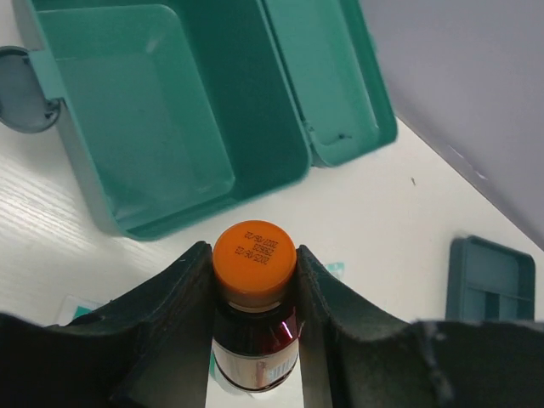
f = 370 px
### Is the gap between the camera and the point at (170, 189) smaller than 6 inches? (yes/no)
no

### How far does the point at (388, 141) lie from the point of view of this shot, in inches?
15.6 inches

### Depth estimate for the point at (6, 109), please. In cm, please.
20.5 centimetres

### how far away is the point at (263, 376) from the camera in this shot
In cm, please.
14.8 centimetres

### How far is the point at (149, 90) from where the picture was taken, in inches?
13.9 inches

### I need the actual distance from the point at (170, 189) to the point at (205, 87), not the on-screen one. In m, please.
0.113 metres

